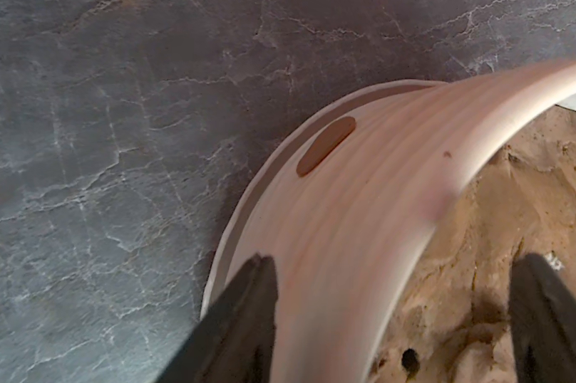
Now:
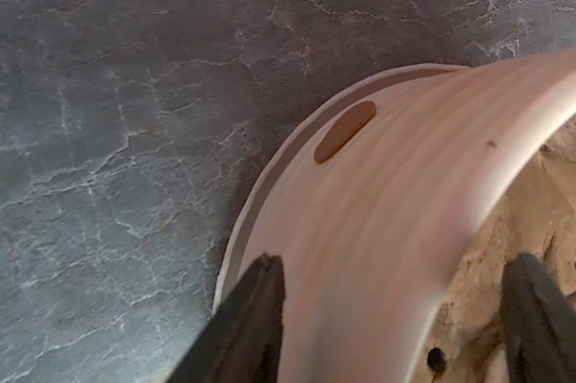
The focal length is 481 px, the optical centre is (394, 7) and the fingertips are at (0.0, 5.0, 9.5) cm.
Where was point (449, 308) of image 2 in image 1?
[422, 311]
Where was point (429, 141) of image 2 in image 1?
[396, 152]
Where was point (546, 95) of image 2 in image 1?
[498, 110]
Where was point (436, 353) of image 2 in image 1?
[410, 354]
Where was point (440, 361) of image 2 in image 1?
[414, 361]
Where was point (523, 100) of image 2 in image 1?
[479, 114]
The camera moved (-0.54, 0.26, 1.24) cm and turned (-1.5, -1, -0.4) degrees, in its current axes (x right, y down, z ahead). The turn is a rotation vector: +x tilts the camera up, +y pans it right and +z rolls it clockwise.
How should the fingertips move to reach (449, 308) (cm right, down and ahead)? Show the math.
In image 1: (422, 311)
Lens distortion: small
With the camera's turn undone = (422, 311) rotated by (1.5, 1, 0.4) degrees = (428, 294)
Shift in x = 428 - 449 = -21 px
Pixels from centre = 428 - 394 = 34 px
Depth = (focal length * move right - pixels from centre * move ahead) / shift = (481 * (-0.54) - 34 * 1.24) / (-21) = (-259.74 - 42.16) / (-21) = -301.9 / (-21) = 14.4 cm
Right of the camera ~ 1.7 cm
Down from the camera ~ 8.5 cm
From the fingertips = (right, down, depth) - fingertips = (1.7, 8.5, 14.4) - (0.0, 5.0, 9.5) = (1.7, 3.5, 4.9) cm
Between the fingers? no
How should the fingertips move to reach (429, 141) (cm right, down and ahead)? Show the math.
In image 1: (396, 152)
Lens distortion: small
With the camera's turn undone = (396, 152) rotated by (1.5, 1, 0.4) degrees = (403, 138)
Shift in x = 403 - 429 = -26 px
Pixels from centre = 403 - 394 = 9 px
Depth = (focal length * move right - pixels from centre * move ahead) / shift = (481 * (-0.54) - 9 * 1.24) / (-26) = (-259.74 - 11.16) / (-26) = -270.9 / (-26) = 10.4 cm
Right of the camera ~ 0.8 cm
Down from the camera ~ 2.7 cm
From the fingertips = (right, down, depth) - fingertips = (0.8, 2.7, 10.4) - (0.0, 5.0, 9.5) = (0.8, -2.3, 0.9) cm
Between the fingers? no
